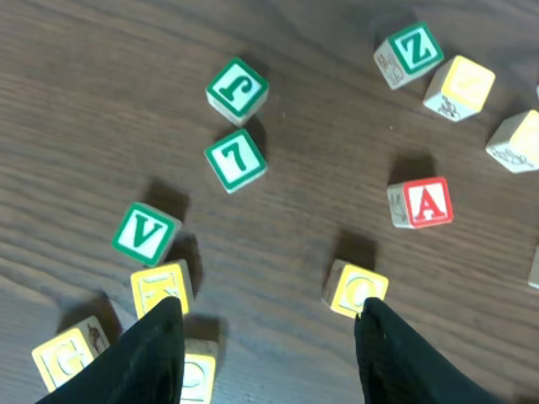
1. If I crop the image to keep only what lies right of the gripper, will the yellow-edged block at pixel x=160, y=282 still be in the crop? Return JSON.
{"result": "no"}
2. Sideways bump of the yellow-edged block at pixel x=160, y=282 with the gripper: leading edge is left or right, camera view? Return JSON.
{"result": "left"}
